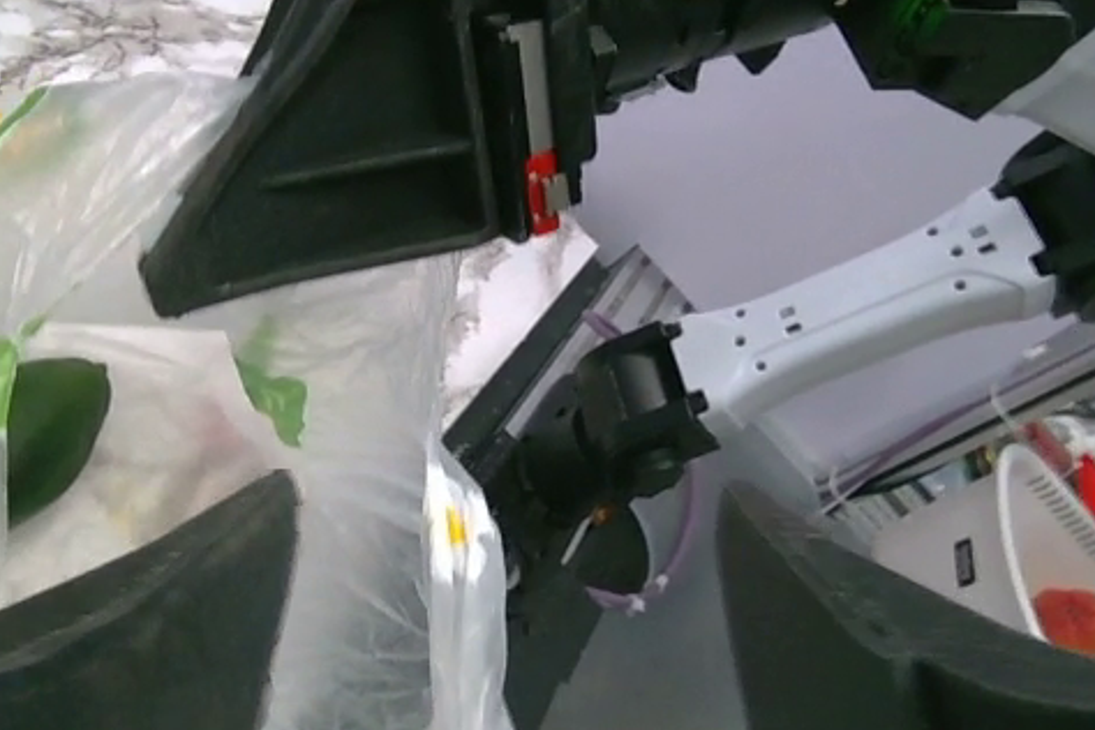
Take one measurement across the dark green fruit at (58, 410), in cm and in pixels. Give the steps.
Physical size ~ 6.2 cm
Edges: (58, 359), (58, 497)
Size in the image = 497 - 359 = 138 px
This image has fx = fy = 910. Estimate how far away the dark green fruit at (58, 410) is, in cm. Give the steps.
Depth = focal length * physical size / size in the image = 910 * 6.2 / 138 = 40.9 cm
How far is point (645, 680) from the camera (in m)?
0.595
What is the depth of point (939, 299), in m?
0.467
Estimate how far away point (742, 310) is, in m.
0.516
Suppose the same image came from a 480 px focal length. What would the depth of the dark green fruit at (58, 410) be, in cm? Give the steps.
Depth = focal length * physical size / size in the image = 480 * 6.2 / 138 = 21.6 cm
